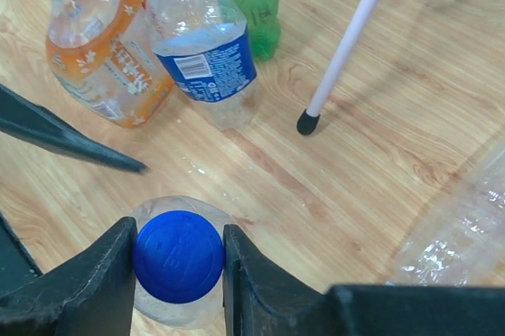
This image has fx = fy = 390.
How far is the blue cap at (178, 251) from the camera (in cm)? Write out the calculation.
Physical span ~ 2.8 cm
Edge pixels: (178, 210), (178, 303)
Span in the image = 303 - 210 = 93 px
Depth = focal length * physical span / span in the image = 390 * 2.8 / 93 = 11.7 cm
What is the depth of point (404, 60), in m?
0.411
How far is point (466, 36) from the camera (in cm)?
40.1
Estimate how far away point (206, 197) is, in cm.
42.2
